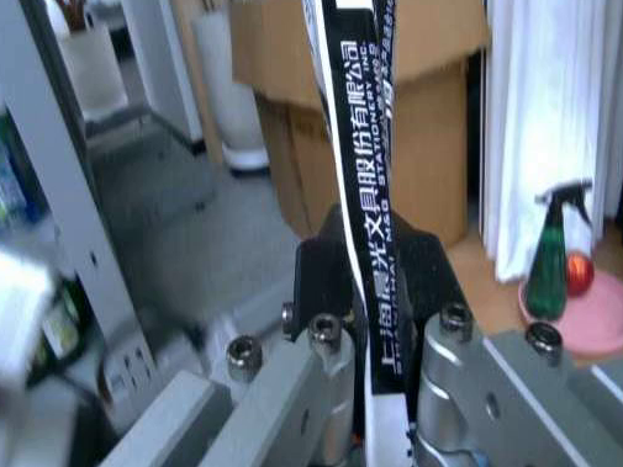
Query: Say which is nearer to the lens: the spot at pixel column 468, row 224 or the spot at pixel column 242, row 239.
A. the spot at pixel column 242, row 239 B. the spot at pixel column 468, row 224
Result: B. the spot at pixel column 468, row 224
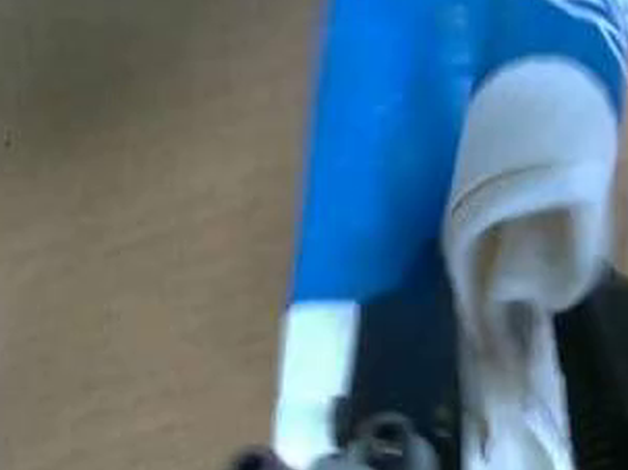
Query: Say which is nearer to the lens: the spot at pixel column 170, row 377 or the spot at pixel column 423, row 154.
A. the spot at pixel column 423, row 154 B. the spot at pixel column 170, row 377
Result: A. the spot at pixel column 423, row 154
